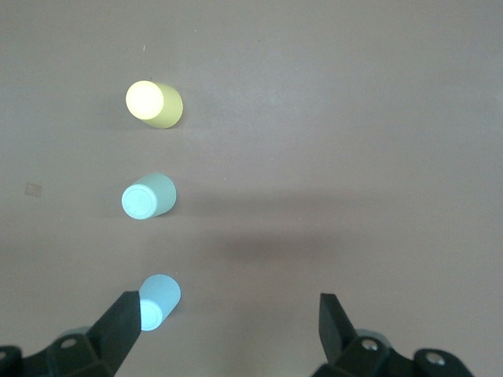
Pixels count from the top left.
* **distance from fingertips to the yellow cup @ (x=154, y=102):** 0.36 meters
